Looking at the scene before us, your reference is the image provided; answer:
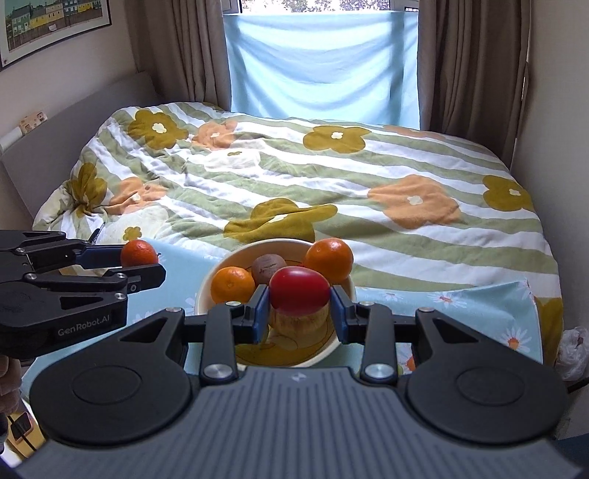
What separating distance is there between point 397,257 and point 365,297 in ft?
1.028

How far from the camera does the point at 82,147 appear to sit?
102.7 centimetres

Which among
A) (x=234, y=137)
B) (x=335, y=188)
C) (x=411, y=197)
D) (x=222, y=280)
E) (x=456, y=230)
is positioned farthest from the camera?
(x=234, y=137)

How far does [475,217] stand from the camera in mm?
693

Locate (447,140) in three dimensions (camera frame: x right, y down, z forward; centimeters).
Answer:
(68.2, -38.9, 106.9)

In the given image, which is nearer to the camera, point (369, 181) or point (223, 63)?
point (369, 181)

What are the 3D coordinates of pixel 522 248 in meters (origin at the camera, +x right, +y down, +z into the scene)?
(0.597, 0.060, 0.545)

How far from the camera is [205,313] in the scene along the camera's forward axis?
0.321 meters

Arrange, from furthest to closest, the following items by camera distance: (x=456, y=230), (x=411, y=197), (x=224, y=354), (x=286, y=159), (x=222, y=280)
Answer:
1. (x=286, y=159)
2. (x=411, y=197)
3. (x=456, y=230)
4. (x=222, y=280)
5. (x=224, y=354)

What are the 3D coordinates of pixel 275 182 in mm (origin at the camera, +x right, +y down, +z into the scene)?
(-72, -147, 921)

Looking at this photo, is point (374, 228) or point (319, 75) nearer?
point (374, 228)

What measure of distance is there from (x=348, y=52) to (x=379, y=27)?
232mm

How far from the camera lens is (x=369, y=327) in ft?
0.267

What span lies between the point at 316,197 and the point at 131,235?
591 millimetres

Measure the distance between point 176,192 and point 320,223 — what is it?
0.576 metres

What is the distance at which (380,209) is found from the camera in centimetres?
75.1

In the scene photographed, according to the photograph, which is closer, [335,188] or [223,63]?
[335,188]

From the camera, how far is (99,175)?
36.44 inches

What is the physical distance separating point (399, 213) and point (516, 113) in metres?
0.935

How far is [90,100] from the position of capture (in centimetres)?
102.8

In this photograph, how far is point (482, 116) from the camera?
1072mm

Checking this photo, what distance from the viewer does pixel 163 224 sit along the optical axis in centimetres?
80.1

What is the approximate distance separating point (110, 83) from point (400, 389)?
1.853 metres
